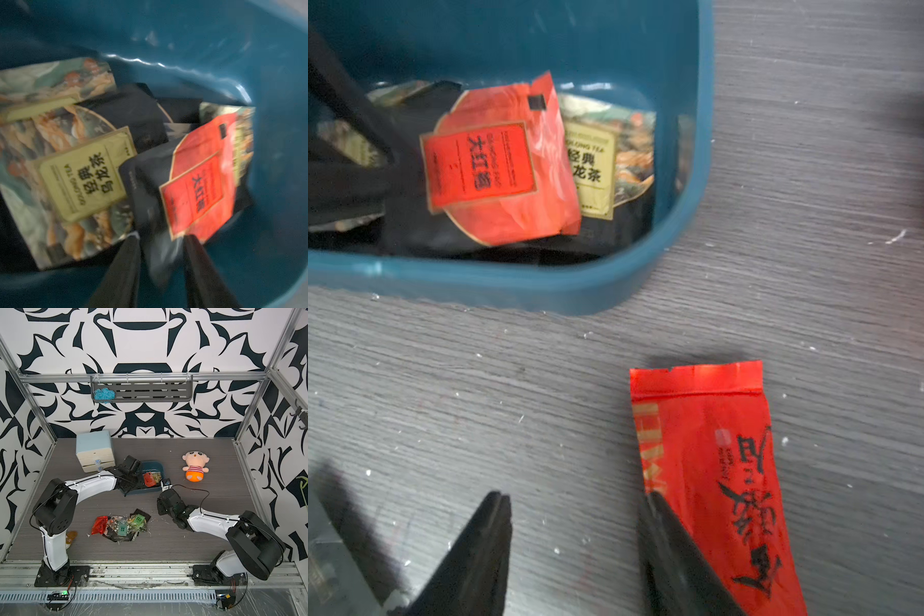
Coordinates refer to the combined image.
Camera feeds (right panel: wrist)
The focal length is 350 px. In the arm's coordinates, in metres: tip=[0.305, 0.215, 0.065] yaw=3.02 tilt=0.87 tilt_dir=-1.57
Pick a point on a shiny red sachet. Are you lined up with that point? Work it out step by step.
Shiny red sachet: at (713, 479)
Going straight down, the gripper lands at: (601, 493)
Gap right in the picture ≈ 0.043 m
Gap up in the picture ≈ 0.006 m
Picture right, in the arm's axes = (cos(yaw), sin(yaw)) = (cos(3.02), sin(3.02)) = (-0.993, 0.121)
Picture up, in the arm's axes = (-sin(yaw), cos(yaw)) = (-0.121, -0.993)
Move = gap right · picture right + gap up · picture up = 0.043 · (-0.993, 0.121) + 0.006 · (-0.121, -0.993) = (-0.043, -0.001) m
Target = tip + move = (0.305, 0.215) + (-0.043, -0.001) = (0.262, 0.214) m
Length of the move = √((-0.043)² + (-0.001)²) = 0.043 m
Lined up (within 0.02 m)? 0.043 ≥ 0.02, so no
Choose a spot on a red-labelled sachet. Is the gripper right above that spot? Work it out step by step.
Red-labelled sachet: at (500, 165)
Going straight down, the gripper lands at: (601, 493)
Gap right in the picture ≈ -0.037 m
Gap up in the picture ≈ 0.117 m
Picture right, in the arm's axes = (cos(yaw), sin(yaw)) = (cos(3.02), sin(3.02)) = (-0.993, 0.121)
Picture up, in the arm's axes = (-sin(yaw), cos(yaw)) = (-0.121, -0.993)
Move = gap right · picture right + gap up · picture up = -0.037 · (-0.993, 0.121) + 0.117 · (-0.121, -0.993) = (0.023, -0.121) m
Target = tip + move = (0.305, 0.215) + (0.023, -0.121) = (0.328, 0.094) m
Length of the move = √(0.023² + (-0.121)²) = 0.123 m
Lined up (within 0.02 m)? 0.123 ≥ 0.02, so no
